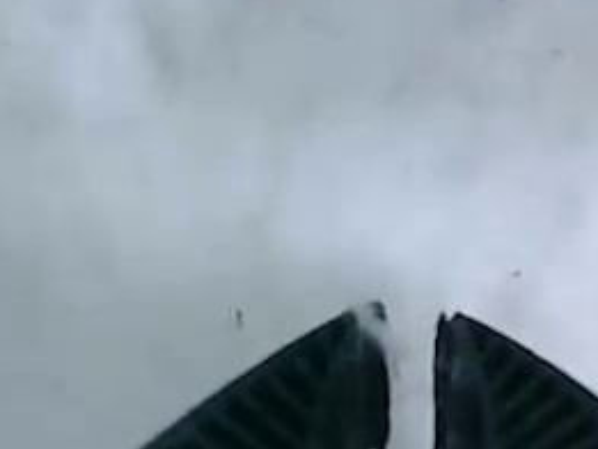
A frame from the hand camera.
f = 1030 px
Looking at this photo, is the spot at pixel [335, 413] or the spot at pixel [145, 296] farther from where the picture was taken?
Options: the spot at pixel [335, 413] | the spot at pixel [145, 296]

the spot at pixel [145, 296]

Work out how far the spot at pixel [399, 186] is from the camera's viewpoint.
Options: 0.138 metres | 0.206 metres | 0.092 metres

0.138 metres

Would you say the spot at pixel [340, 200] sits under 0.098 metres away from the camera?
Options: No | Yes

No

